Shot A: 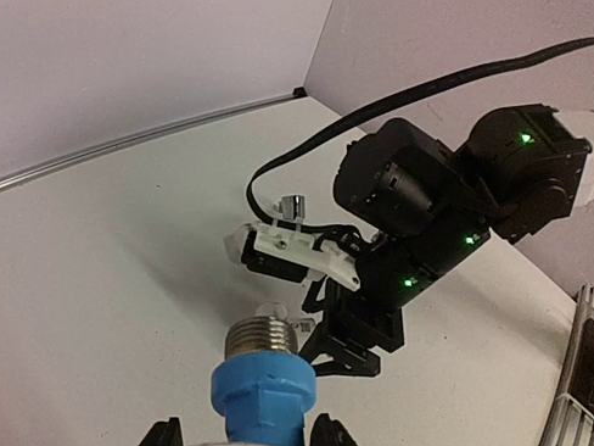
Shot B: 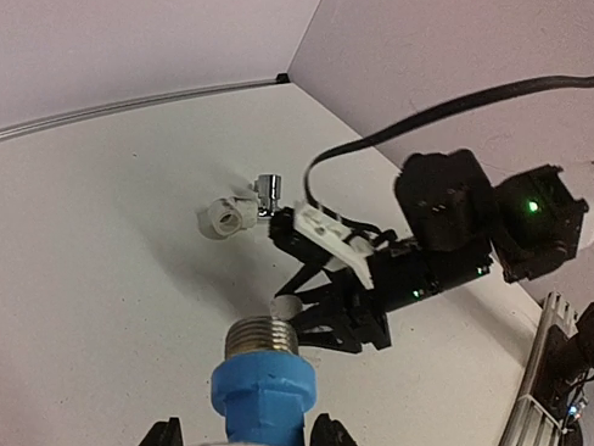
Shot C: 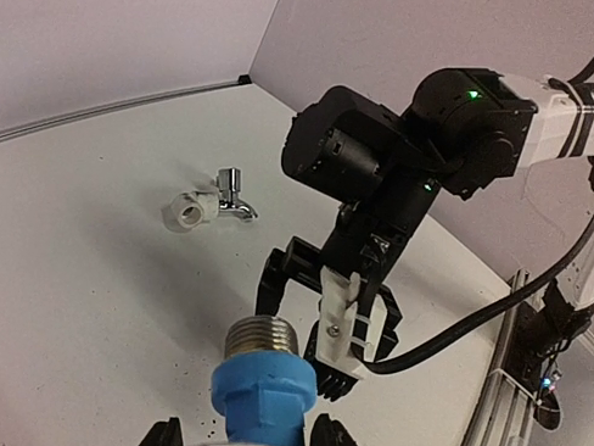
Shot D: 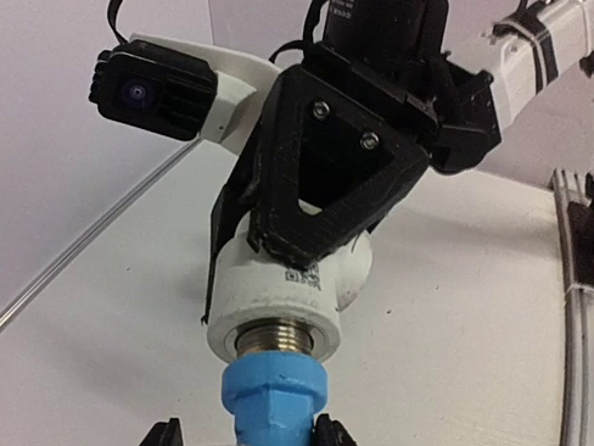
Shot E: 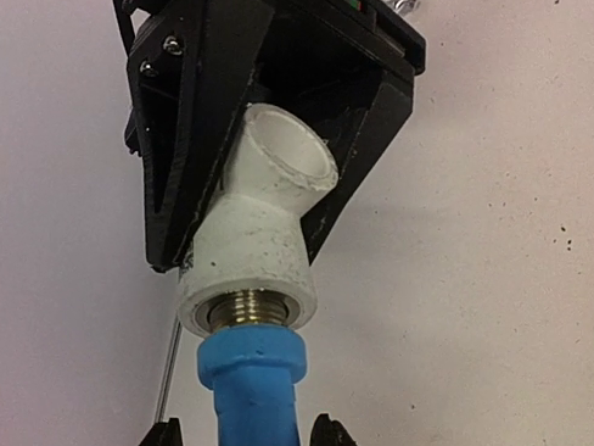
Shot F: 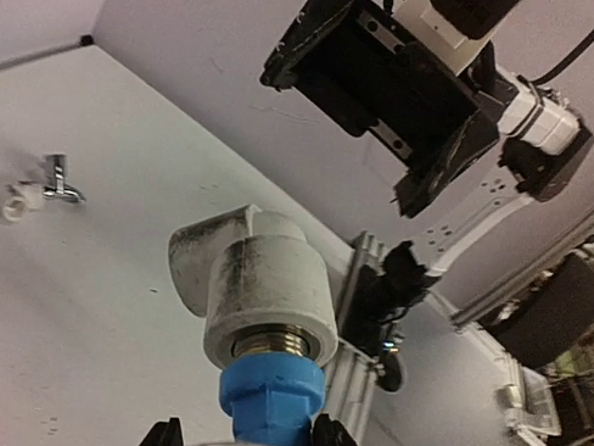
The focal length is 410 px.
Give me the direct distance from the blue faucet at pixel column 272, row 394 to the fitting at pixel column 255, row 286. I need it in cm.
About 2.9 cm.
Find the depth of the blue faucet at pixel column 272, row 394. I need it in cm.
9.1 cm or so.
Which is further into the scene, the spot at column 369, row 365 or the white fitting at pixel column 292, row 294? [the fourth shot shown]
The spot at column 369, row 365, it's more distant.
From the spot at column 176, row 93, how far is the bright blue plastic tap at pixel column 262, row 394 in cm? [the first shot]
Just about 64.8 cm.
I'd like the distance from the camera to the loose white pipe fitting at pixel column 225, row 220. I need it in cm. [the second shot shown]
Estimated at 47.5 cm.
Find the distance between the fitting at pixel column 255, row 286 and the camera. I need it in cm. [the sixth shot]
Estimated at 10.9 cm.
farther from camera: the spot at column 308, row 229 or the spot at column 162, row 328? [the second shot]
Farther: the spot at column 162, row 328
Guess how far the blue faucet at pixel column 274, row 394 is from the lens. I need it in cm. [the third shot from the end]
Estimated at 9.0 cm.
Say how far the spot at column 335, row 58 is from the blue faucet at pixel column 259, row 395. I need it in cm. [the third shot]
That's roughly 82.5 cm.
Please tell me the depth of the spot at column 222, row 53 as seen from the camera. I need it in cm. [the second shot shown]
About 71.9 cm from the camera.
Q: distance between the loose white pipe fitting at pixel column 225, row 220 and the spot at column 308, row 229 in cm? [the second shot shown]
Just about 19.1 cm.
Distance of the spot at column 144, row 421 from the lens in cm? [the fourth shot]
Roughly 38.8 cm.
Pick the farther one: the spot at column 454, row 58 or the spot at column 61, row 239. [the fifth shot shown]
It's the spot at column 61, row 239.
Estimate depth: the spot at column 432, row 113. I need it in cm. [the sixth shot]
I'd estimate 21.9 cm.
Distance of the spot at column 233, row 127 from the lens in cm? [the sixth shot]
Maybe 81.3 cm.
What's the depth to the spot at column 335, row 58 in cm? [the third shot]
I'd estimate 81.6 cm.
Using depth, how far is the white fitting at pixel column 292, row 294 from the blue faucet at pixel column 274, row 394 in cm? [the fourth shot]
It's about 2.5 cm.
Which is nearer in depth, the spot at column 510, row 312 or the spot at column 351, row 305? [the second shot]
Looks like the spot at column 351, row 305.
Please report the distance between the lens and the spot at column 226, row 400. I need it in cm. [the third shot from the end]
Somewhere near 9.3 cm.
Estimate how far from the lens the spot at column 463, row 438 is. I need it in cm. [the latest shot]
Depth: 65.4 cm.
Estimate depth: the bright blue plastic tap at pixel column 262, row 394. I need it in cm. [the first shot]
About 9.0 cm.
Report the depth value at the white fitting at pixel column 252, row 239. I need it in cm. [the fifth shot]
Its depth is about 10.4 cm.
